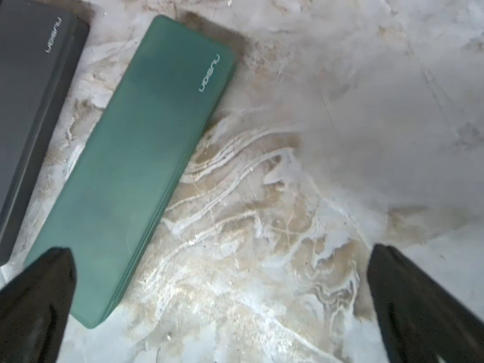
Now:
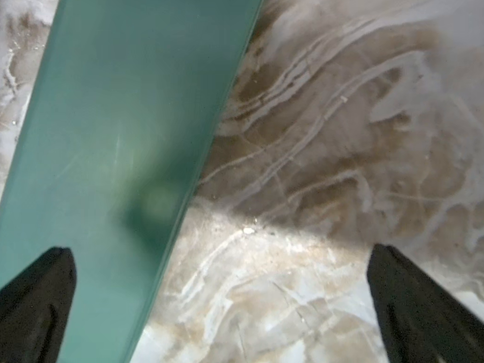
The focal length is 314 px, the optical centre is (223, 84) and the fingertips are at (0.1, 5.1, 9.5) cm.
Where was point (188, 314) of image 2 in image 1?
[147, 297]
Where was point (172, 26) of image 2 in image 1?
[163, 120]
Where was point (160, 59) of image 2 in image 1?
[155, 136]
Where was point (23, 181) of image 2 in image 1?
[66, 202]
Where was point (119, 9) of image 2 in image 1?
[139, 108]
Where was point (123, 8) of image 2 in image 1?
[141, 108]
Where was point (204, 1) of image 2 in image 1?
[180, 110]
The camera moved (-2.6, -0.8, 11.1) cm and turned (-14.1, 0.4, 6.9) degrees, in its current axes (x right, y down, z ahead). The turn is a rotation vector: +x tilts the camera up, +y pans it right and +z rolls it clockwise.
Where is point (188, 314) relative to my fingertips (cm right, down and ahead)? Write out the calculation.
Same point in image 1: (147, 297)
Lens distortion: small
With the camera's turn undone = (147, 297) rotated by (14.1, -0.4, -6.9) degrees = (173, 205)
Disparity in y = 205 - 314 = -109 px
Pixels from centre = 205 - 84 = 121 px
Depth = (focal length · move down - pixels from centre · move ahead) / disparity = (314 · (-0.8) - 121 · 11.1) / (-109) = (-251.2 - 1343.1) / (-109) = -1594.3 / (-109) = 14.6 cm
Right of the camera ≈ -1.6 cm
Down from the camera ≈ 10.0 cm
Offset = (right, down, depth) - fingertips = (-1.6, 10.0, 14.6) - (0.1, 5.1, 9.5) = (-1.7, 4.9, 5.1) cm
Between the fingers? no
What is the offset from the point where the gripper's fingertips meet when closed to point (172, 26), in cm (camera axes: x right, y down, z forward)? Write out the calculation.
Same point in image 1: (163, 120)
Lens distortion: small, but non-square pixels can throw off triangulation
Depth ≈ 10.7 cm
Right of the camera ≈ -1.7 cm
Down from the camera ≈ -1.8 cm
Offset = (right, down, depth) - fingertips = (-1.7, -1.8, 10.7) - (0.1, 5.1, 9.5) = (-1.8, -6.9, 1.2) cm
Between the fingers? no
